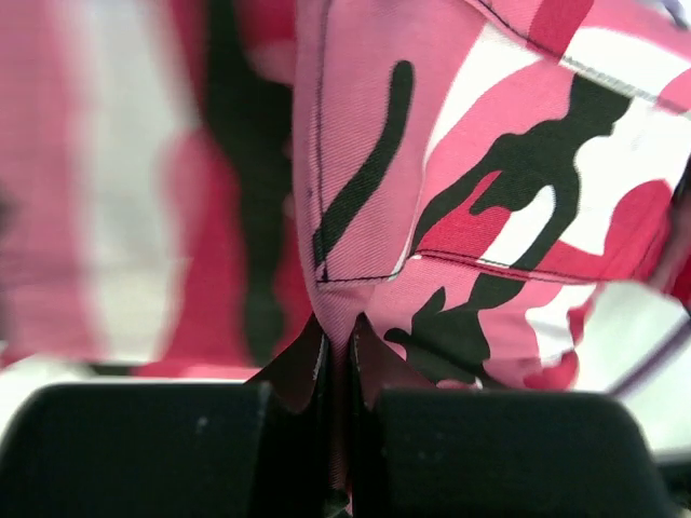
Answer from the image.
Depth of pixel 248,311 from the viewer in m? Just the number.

0.192

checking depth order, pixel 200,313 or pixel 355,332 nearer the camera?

pixel 355,332

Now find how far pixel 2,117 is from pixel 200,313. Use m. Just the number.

0.102

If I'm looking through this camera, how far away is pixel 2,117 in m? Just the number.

0.144

